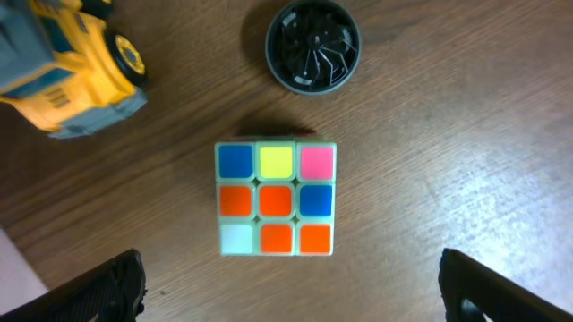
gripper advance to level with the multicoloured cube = 48 mm
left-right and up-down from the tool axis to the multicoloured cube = left 4 mm, up 9 mm
